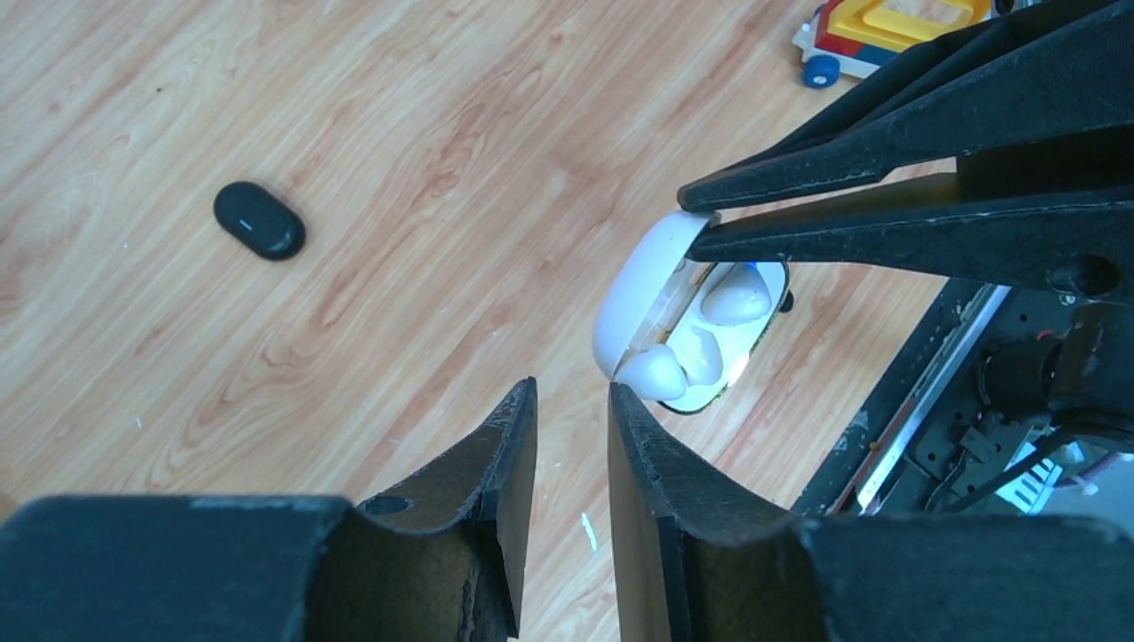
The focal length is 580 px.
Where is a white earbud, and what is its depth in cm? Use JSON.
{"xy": [738, 301], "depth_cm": 15.3}
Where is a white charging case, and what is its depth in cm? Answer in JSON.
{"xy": [651, 314], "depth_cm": 14.8}
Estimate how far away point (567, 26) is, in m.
0.458
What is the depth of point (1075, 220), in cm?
10.0
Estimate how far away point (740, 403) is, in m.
0.442
